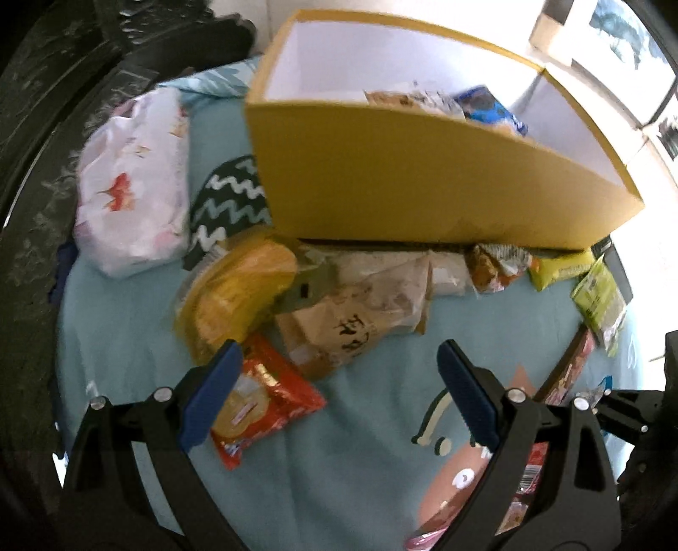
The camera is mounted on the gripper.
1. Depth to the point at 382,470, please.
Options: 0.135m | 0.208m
0.135m
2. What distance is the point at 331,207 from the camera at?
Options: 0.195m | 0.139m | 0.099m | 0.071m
0.139m
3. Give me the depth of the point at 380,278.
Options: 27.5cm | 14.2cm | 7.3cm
14.2cm
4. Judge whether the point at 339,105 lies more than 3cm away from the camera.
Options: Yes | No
Yes
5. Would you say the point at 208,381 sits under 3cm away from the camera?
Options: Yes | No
No
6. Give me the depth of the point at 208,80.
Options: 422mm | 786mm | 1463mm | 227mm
227mm
